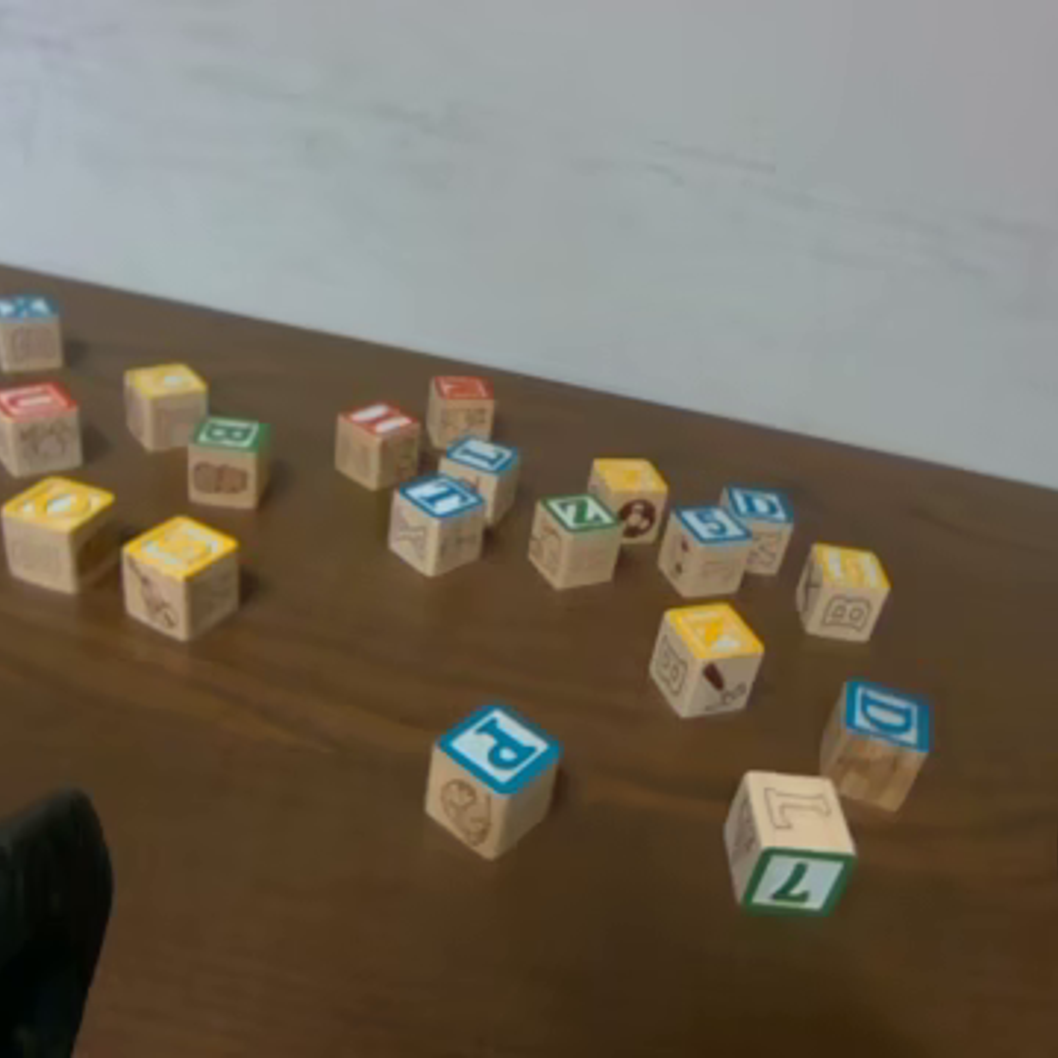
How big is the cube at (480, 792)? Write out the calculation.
Physical size ≈ 4.1 cm
Endpoints: (453, 832), (529, 724)
Apparent size = √((529 - 453)² + (832 - 724)²) = 132 px
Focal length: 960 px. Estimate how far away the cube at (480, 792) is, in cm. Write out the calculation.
Distance = focal length × physical size / apparent size = 960 × 4.1 / 132 = 29.8 cm
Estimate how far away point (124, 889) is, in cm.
26.6
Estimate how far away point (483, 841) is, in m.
0.29
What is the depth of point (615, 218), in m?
0.57
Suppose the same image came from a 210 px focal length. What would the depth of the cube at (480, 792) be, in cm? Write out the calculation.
Distance = focal length × physical size / apparent size = 210 × 4.1 / 132 = 6.5 cm
